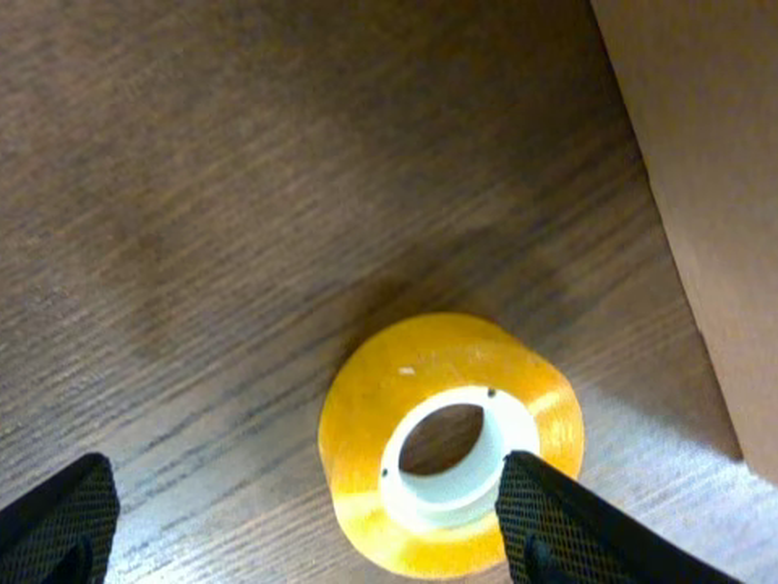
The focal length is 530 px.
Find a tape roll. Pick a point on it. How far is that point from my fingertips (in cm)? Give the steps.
Where the fingertips would meet: pixel (308, 479), depth ≈ 9.5 cm
Tape roll: pixel (440, 362), depth ≈ 10.3 cm
Forward = object depth - fingertip depth = 10.3 - 9.5 = 0.8 cm
Right of the fingertips ≈ 2.6 cm
Down from the fingertips ≈ -2.0 cm
Distance = √(forward² + right² + down²) = √(0.8² + 2.6² + (-2.0)²) = 3.4 cm
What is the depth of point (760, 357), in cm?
11.2
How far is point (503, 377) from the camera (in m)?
0.10
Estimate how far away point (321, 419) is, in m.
0.12
